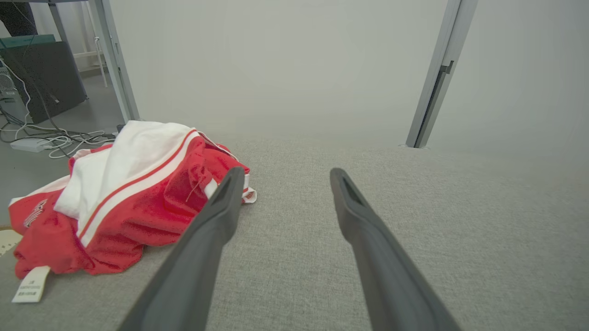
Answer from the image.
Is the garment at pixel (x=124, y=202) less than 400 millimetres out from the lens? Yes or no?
Yes
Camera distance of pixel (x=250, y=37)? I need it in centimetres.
66.2
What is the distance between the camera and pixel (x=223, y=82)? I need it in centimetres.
74.2
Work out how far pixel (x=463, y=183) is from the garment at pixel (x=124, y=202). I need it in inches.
16.3
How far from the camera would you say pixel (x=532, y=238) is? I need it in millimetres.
234
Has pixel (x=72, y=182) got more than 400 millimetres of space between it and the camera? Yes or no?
No
